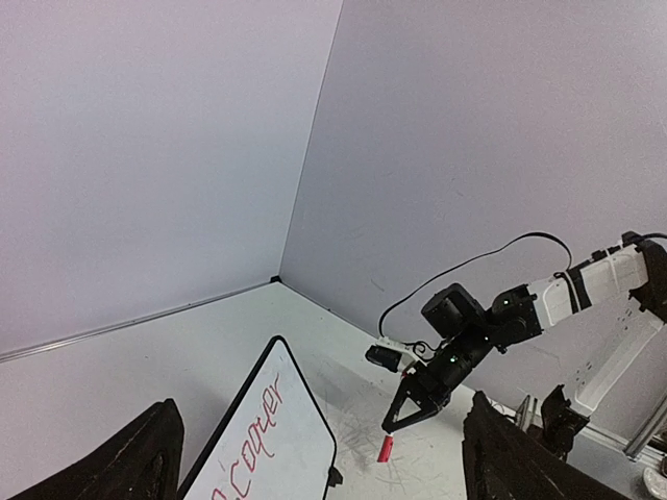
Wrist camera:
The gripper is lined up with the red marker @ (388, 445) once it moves 9 cm to the right and 36 cm down.
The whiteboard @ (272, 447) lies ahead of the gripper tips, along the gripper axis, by 14 cm.
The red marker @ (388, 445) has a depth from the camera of 44 cm.
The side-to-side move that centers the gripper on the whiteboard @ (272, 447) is 5 cm to the left.
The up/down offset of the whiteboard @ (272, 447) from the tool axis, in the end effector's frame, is 24 cm down.
